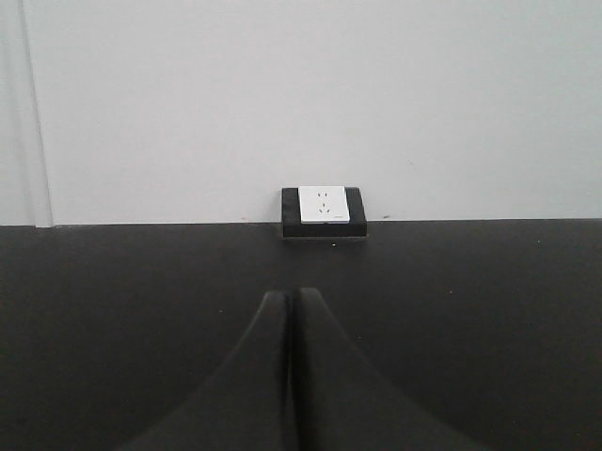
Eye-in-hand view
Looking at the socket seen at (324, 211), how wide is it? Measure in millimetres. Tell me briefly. About 84 mm.
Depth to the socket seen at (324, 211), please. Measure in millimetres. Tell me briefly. 814 mm from the camera.
